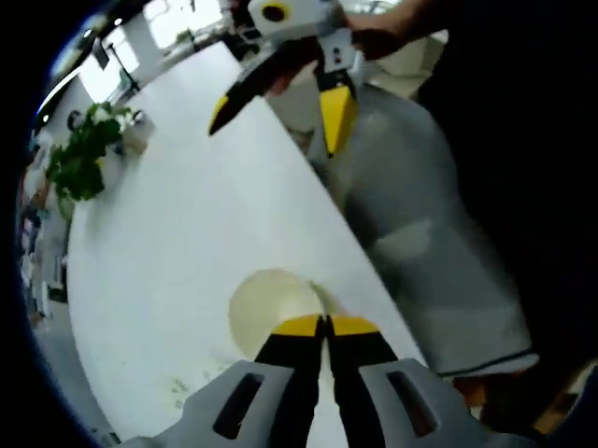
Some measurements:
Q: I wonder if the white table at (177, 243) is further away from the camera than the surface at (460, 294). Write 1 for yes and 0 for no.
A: 1
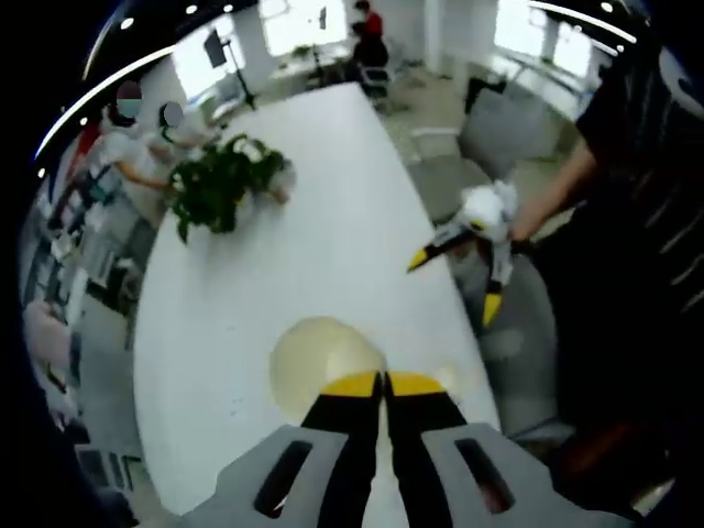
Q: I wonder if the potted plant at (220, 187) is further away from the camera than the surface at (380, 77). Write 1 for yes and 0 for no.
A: 0
